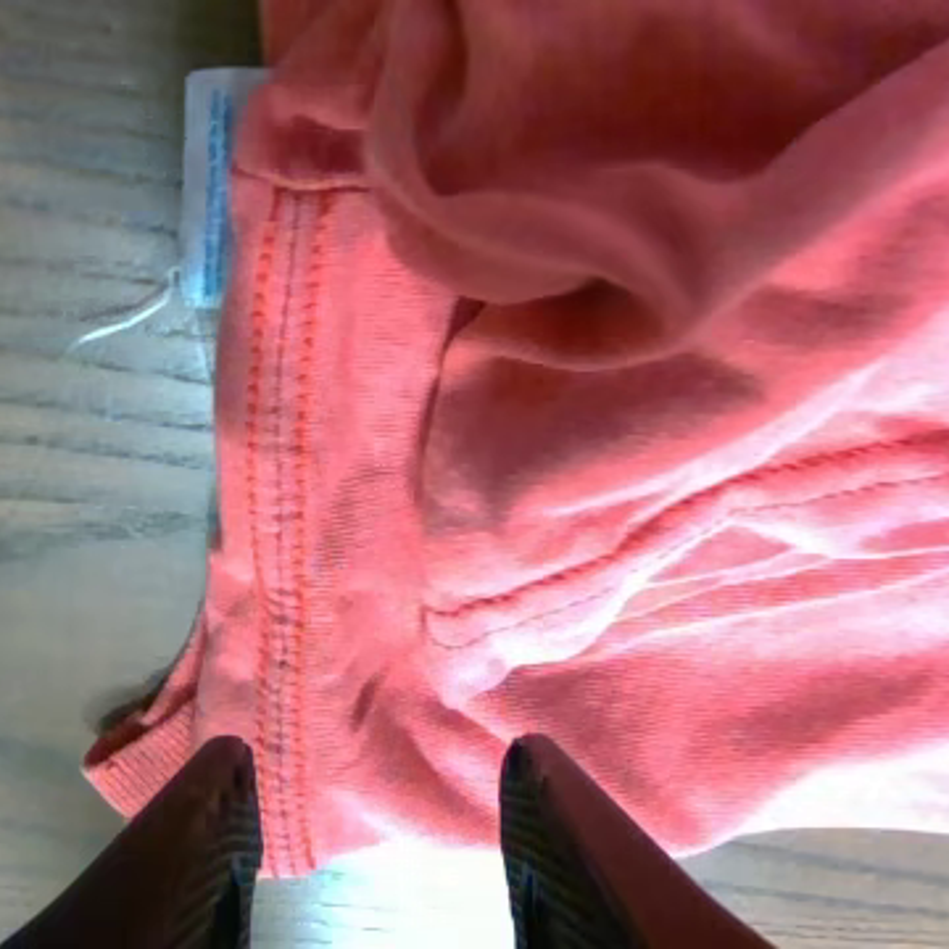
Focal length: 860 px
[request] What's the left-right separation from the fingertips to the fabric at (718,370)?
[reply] 41 mm right
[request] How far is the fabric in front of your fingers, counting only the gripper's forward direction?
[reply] 27 mm
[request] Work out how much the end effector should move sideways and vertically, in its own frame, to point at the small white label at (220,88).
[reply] 19 mm left / 69 mm up
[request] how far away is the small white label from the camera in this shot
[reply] 106 mm
